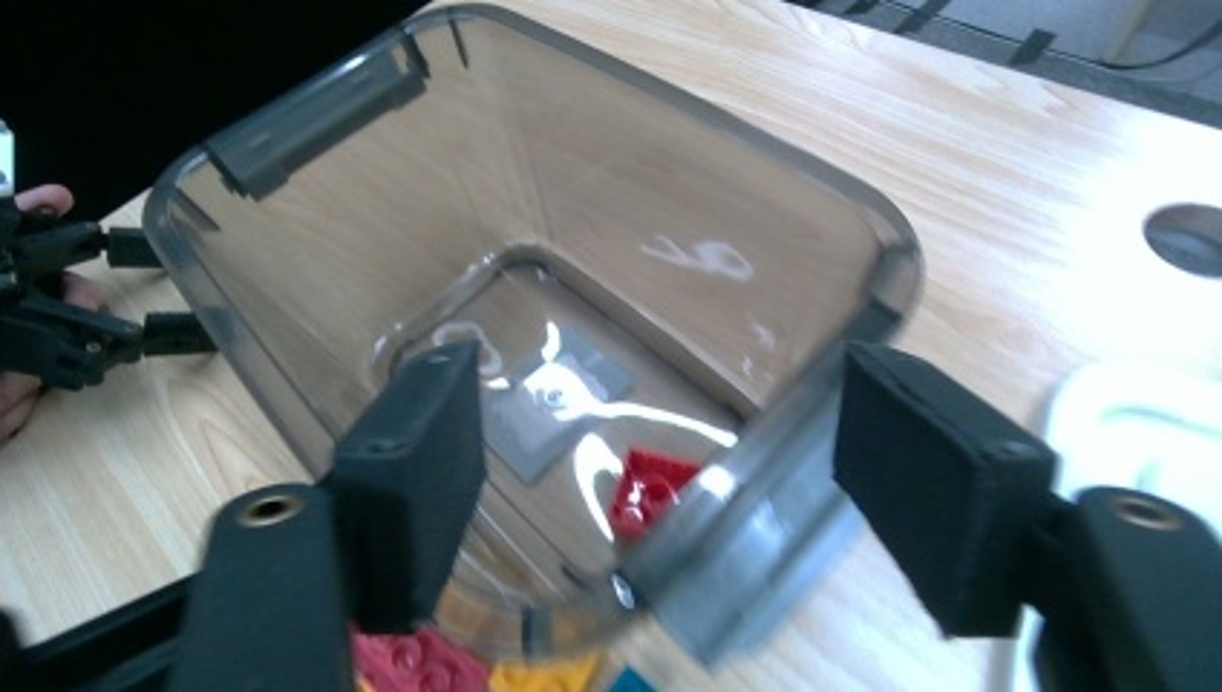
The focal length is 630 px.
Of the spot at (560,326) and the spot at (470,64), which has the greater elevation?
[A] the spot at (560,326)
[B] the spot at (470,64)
B
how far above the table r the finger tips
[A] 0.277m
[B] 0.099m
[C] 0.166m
C
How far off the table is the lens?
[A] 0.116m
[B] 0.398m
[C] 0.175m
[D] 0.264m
D
